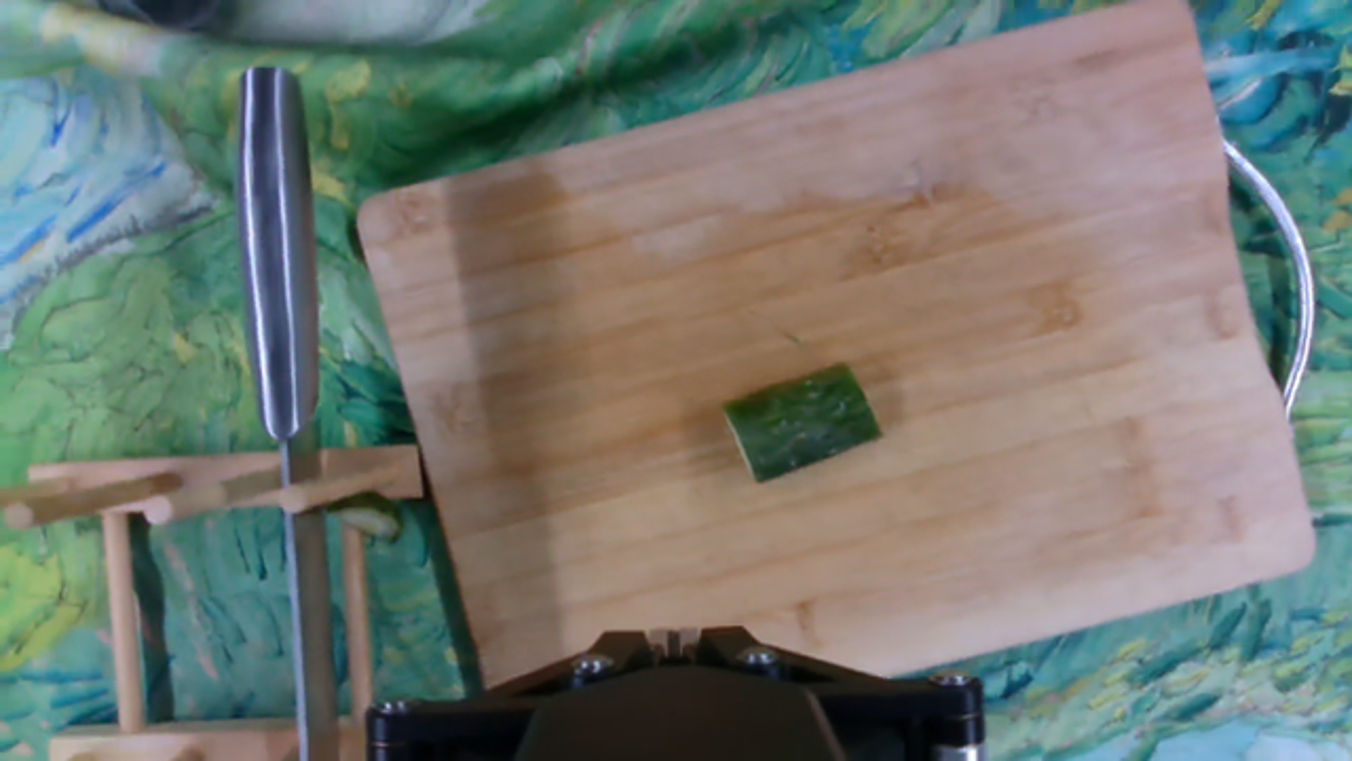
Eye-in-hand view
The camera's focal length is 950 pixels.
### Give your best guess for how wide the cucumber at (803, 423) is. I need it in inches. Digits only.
1.3

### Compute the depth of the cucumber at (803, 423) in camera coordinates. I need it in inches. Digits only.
14.2

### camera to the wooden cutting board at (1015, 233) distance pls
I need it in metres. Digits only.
0.376

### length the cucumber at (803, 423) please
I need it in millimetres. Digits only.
51

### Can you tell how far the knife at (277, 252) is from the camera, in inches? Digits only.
11.7

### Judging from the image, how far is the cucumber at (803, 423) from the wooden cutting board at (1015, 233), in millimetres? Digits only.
114

